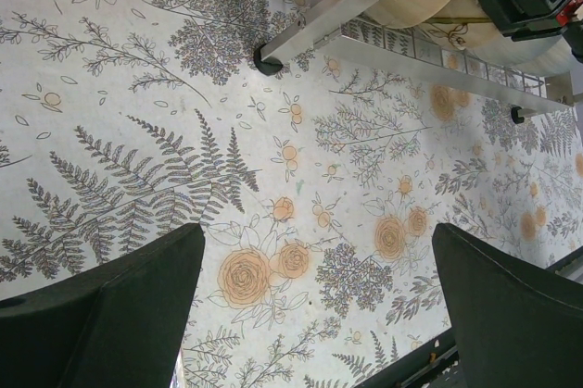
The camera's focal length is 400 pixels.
- In the direction the fingers point, how far is the dish rack at [331, 29] ahead of the jaws?
[1] 3.0 inches
[2] 4.2 inches
[3] 6.1 inches
- [3] 6.1 inches
- The dish rack at [331, 29], left or right of the fingertips, and how much?
- 0.2 inches right
